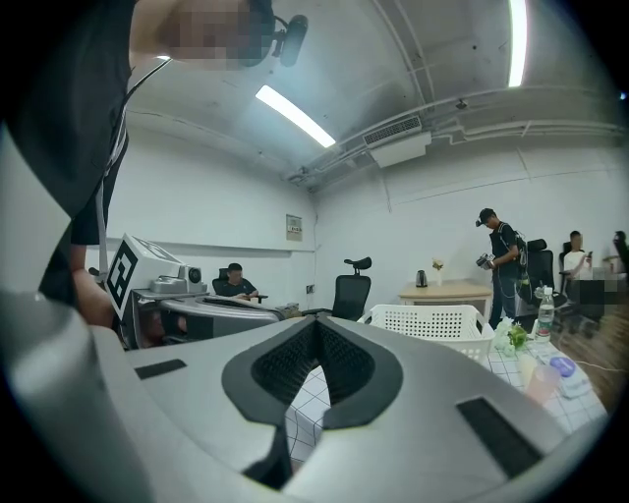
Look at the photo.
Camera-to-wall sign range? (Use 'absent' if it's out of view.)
About 3.36 m
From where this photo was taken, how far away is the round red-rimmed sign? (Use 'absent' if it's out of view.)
absent
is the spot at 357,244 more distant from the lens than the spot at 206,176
Yes
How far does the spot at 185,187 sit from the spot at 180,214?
About 0.44 m
